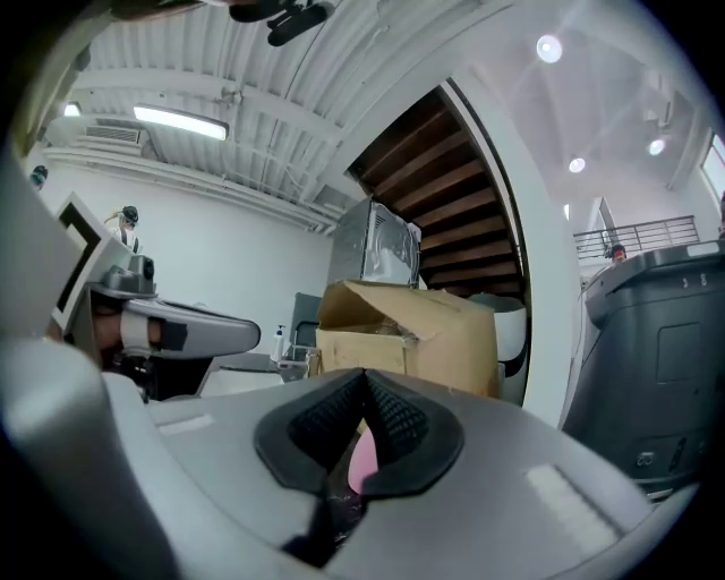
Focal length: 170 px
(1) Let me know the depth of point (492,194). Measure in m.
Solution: 1.15 meters
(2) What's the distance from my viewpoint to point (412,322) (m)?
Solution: 0.29 meters
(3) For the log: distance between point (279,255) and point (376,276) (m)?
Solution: 2.00 meters
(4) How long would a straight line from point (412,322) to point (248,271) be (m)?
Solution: 2.54 meters
